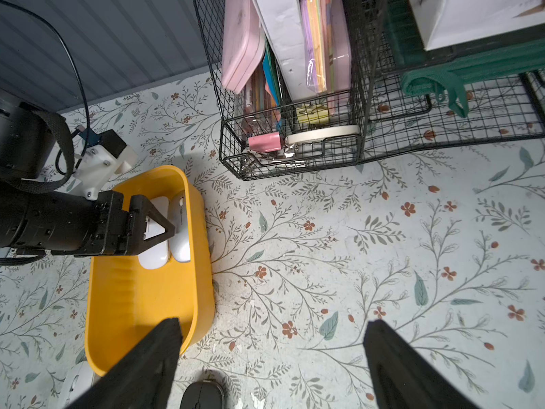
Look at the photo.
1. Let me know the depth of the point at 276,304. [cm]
About 30.9 centimeters from the camera.
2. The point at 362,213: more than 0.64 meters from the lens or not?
Nope
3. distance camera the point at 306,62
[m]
Roughly 0.234 meters from the viewpoint.
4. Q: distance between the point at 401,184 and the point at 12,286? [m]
Best guess: 0.734 meters.
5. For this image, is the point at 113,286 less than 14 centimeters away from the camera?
Nope
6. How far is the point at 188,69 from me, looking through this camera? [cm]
53.0 centimeters from the camera.
